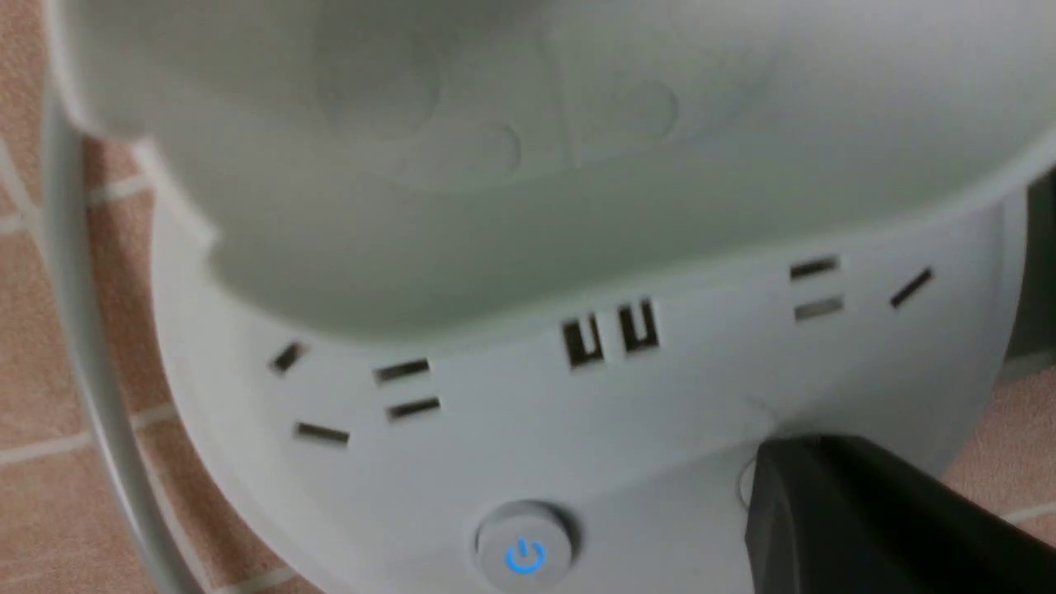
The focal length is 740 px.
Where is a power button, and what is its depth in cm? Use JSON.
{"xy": [522, 535], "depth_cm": 12.0}
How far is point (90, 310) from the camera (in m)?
0.134
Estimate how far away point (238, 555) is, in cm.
15.2
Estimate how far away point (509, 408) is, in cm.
11.6
